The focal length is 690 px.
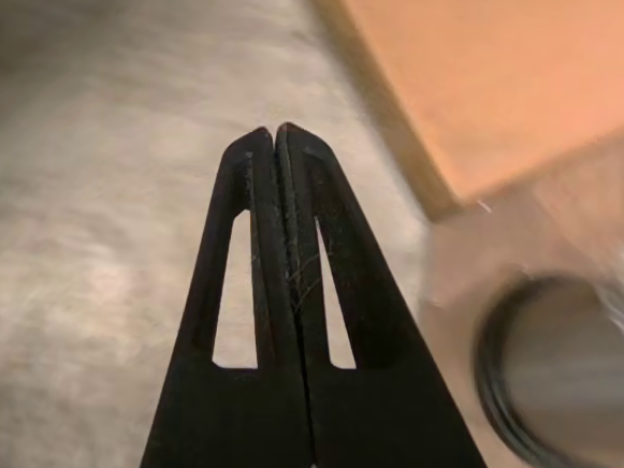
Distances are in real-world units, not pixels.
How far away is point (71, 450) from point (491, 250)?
0.520 meters

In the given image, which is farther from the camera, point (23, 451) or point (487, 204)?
point (487, 204)

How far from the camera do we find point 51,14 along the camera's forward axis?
762mm

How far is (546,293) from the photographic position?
2.639ft

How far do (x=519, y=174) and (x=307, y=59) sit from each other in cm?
27.9

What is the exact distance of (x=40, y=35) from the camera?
753 millimetres

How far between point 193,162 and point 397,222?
0.807 feet

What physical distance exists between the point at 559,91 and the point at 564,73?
0.027m

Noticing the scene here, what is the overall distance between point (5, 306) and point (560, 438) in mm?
582

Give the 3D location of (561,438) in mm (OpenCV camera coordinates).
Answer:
(251, 207, 764)

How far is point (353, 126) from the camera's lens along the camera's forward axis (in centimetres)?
83.7

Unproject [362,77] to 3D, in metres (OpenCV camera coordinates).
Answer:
(0.058, -0.185, 0.820)

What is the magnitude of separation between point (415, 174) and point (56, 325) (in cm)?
42.9

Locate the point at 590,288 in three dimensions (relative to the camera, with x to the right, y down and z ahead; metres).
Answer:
(0.271, 0.051, 0.728)

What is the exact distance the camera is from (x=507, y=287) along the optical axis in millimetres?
856

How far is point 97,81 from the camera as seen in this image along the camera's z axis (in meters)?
0.761

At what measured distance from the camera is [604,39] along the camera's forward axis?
891 mm

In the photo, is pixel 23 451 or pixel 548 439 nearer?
pixel 23 451

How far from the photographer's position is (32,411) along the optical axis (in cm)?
66.1

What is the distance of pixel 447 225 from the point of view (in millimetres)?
844

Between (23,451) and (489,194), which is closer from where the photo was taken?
(23,451)
